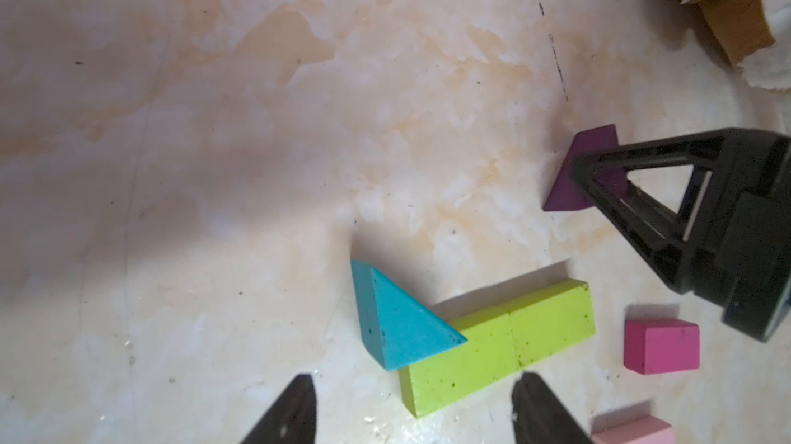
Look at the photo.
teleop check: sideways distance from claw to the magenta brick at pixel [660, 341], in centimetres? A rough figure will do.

About 16 centimetres to the right.

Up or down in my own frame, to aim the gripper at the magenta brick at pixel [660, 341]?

Move down.

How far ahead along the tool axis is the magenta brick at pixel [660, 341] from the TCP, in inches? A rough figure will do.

5 inches or so.

